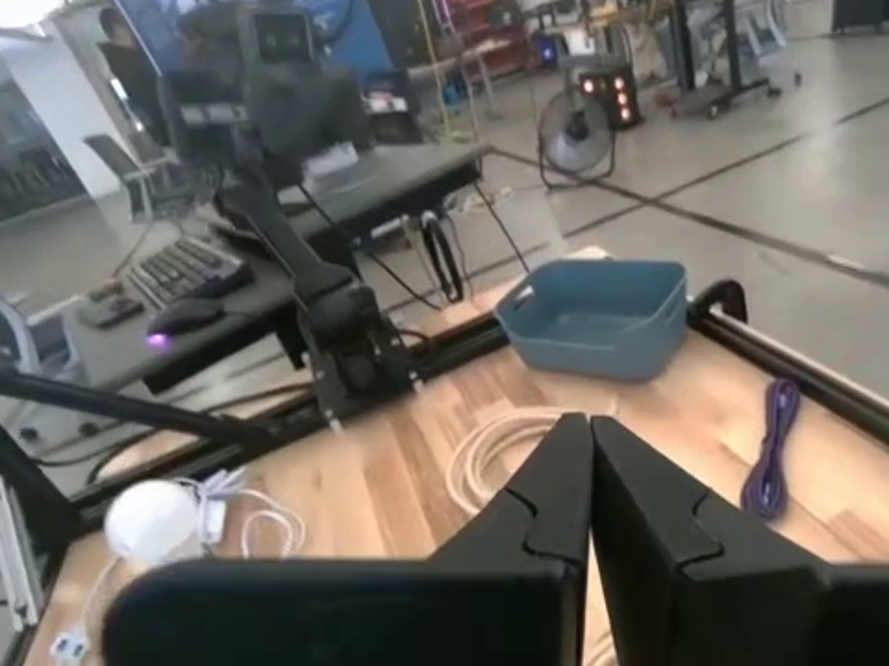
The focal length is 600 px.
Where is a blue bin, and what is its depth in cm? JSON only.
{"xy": [591, 315], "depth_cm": 76.2}
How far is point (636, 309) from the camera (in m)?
0.72
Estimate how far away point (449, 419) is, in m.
0.67
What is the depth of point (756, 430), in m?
0.54
